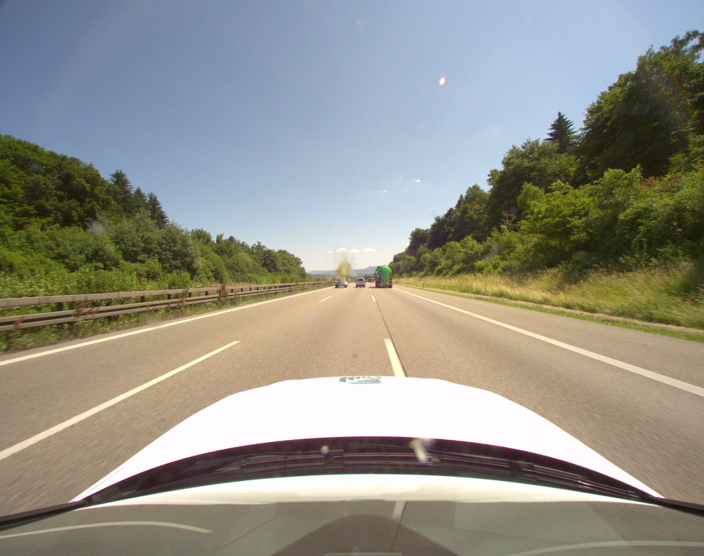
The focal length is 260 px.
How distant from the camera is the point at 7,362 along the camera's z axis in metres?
4.99

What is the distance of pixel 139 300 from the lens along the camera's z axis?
1089cm

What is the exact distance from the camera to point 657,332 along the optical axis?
687 centimetres

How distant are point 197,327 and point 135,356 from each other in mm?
3254

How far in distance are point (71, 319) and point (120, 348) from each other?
294cm

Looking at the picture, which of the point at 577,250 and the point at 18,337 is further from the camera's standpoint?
the point at 577,250

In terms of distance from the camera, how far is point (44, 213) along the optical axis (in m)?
45.6

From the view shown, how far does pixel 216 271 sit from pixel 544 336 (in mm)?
67693

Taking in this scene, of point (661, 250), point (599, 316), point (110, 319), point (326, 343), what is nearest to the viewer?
point (326, 343)

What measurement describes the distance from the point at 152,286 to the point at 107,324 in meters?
2.86

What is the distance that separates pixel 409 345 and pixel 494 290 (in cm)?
1801

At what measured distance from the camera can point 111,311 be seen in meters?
8.42

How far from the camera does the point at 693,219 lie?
12.4 m

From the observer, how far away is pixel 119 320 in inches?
343

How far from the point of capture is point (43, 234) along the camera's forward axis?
3406 cm

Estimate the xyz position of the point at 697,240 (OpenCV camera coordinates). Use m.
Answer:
(15.14, -1.59, 11.71)

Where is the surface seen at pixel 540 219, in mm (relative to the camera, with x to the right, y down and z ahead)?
(16175, -4934, 23171)

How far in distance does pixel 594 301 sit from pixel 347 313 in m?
10.9

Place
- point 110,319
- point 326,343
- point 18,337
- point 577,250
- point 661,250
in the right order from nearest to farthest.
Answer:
point 326,343
point 18,337
point 110,319
point 661,250
point 577,250

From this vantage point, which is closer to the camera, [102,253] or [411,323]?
[411,323]

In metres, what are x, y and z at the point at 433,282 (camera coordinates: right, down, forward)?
(12.64, 0.94, 43.68)

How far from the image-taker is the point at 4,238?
3171cm

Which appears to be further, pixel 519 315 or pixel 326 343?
pixel 519 315
